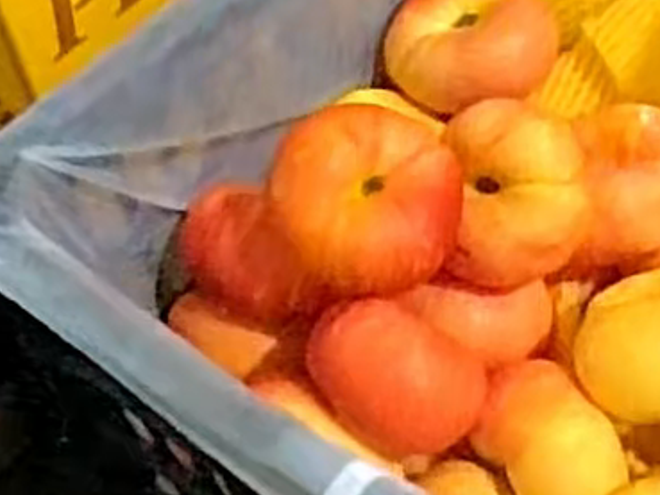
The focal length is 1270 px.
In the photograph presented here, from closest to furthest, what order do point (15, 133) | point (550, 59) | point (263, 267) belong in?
point (15, 133)
point (263, 267)
point (550, 59)

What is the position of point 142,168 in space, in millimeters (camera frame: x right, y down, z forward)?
(-76, -32, 524)

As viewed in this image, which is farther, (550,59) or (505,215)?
(550,59)

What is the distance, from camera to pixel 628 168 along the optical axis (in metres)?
0.54

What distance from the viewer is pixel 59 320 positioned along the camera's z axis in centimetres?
41.8

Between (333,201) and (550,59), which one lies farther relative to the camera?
(550,59)

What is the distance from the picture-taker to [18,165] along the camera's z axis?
462 millimetres

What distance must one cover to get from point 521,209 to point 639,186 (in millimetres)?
63

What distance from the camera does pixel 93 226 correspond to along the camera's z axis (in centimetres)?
50.8

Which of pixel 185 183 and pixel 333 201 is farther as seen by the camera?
pixel 185 183

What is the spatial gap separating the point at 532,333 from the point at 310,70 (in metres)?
0.15

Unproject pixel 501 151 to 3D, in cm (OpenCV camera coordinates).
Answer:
(7.0, -3.9, 51.2)

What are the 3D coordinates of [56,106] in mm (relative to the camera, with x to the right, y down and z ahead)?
(-100, -52, 473)

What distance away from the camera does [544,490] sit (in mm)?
487

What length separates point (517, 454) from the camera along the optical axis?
19.46 inches

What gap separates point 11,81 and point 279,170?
13.3 centimetres

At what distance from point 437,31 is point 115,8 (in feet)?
0.47

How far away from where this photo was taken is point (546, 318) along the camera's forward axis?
55.1cm

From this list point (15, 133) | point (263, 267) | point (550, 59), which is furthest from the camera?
point (550, 59)

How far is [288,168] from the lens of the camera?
19.04 inches

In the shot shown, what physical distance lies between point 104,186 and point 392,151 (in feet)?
0.38

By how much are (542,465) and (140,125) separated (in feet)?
0.68

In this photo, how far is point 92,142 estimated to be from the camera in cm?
49.1
